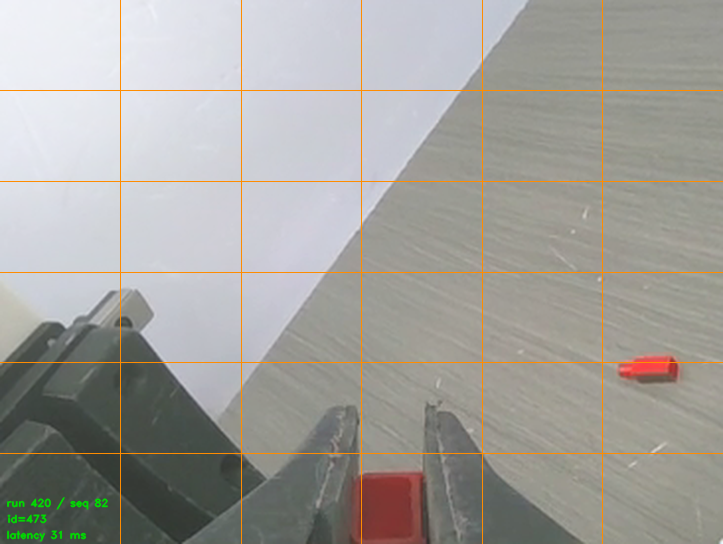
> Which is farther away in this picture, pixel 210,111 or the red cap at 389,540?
pixel 210,111
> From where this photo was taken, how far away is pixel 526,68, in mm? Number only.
702
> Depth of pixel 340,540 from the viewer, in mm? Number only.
97
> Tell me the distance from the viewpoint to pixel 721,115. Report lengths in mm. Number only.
523
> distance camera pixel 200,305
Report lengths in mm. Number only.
770
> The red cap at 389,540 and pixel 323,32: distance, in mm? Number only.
712
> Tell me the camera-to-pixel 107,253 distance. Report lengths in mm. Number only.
712
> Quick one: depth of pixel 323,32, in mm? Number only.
770
